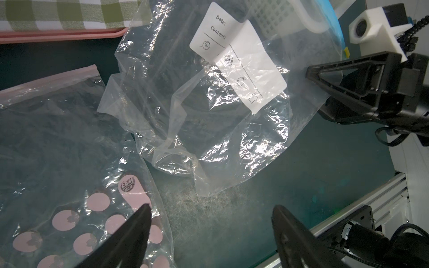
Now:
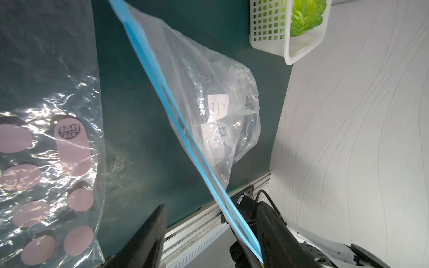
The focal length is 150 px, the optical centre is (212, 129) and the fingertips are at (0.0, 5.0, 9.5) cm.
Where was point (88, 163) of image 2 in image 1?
[149, 204]
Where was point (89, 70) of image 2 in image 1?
[124, 137]
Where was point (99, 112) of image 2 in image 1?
[142, 162]
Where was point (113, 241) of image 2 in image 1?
out of view
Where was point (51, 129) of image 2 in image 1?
[118, 186]
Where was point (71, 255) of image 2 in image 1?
out of view
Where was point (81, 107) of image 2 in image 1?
[131, 164]
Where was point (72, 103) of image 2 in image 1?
[124, 164]
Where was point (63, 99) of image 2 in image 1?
[117, 164]
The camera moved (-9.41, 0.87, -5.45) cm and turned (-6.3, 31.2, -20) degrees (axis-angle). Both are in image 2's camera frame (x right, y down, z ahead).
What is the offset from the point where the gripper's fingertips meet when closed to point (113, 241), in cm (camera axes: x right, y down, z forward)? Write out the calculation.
Same point in image 1: out of view, so can't triangulate
Depth ≈ 22.9 cm
Right of the camera ≈ -15.0 cm
Down from the camera ≈ 16.0 cm
Offset = (right, down, depth) - fingertips = (-15.0, 16.0, 22.9) - (0.0, 5.0, 9.5) = (-15.0, 11.0, 13.4) cm
Between the fingers? no
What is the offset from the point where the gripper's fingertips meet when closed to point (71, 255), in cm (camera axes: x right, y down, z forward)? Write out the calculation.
Same point in image 1: out of view, so can't triangulate
Depth ≈ 18.9 cm
Right of the camera ≈ -17.7 cm
Down from the camera ≈ 14.9 cm
Offset = (right, down, depth) - fingertips = (-17.7, 14.9, 18.9) - (0.0, 5.0, 9.5) = (-17.7, 9.9, 9.4) cm
Between the fingers? no
